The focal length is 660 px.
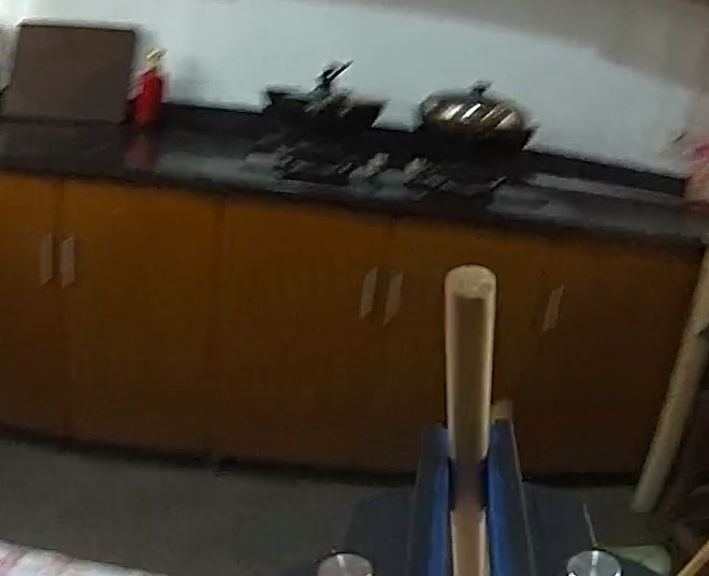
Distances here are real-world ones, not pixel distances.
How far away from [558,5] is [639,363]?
3.597 feet

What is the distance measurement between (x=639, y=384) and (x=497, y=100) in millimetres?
825

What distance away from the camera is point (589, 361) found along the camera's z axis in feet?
5.15

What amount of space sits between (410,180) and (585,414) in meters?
0.76

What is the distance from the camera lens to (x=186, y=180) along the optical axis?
54.42 inches

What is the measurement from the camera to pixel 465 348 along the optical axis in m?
0.10

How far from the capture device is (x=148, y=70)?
177.5 centimetres

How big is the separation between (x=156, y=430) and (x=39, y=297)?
43.6cm

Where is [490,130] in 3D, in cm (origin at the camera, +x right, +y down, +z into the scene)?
(32.5, -38.6, 155.5)

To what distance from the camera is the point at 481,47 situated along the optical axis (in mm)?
1847

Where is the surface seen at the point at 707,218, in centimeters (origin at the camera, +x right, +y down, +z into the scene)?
(105.1, -21.1, 177.1)

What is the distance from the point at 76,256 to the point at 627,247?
1.29 metres

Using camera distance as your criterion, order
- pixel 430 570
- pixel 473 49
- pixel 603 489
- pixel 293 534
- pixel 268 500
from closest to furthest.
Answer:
pixel 430 570
pixel 293 534
pixel 268 500
pixel 603 489
pixel 473 49

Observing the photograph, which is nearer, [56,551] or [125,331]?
[56,551]

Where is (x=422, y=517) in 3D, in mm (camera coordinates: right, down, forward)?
(9, 34, 93)

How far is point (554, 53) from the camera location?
6.083 feet

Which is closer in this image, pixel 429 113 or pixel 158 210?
pixel 158 210

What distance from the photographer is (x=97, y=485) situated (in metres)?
1.49

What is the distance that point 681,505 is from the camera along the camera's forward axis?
1.43 metres

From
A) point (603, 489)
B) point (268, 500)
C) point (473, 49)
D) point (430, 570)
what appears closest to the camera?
point (430, 570)

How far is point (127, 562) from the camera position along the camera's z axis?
4.147 ft

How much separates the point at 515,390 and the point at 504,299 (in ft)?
0.82

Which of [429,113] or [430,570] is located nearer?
[430,570]
